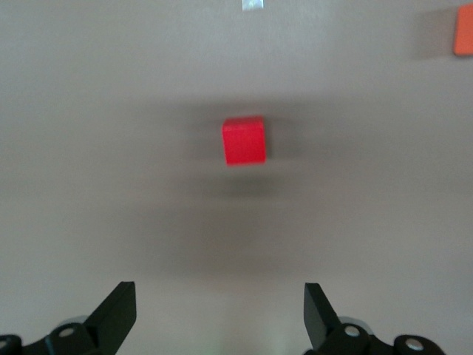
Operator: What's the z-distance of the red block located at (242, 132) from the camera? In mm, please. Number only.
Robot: 338
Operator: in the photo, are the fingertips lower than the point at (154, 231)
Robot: yes
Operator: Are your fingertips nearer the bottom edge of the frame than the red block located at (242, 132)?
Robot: yes
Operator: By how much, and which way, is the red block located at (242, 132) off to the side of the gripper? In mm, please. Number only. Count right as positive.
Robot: +14
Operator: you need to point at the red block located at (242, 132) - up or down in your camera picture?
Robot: up
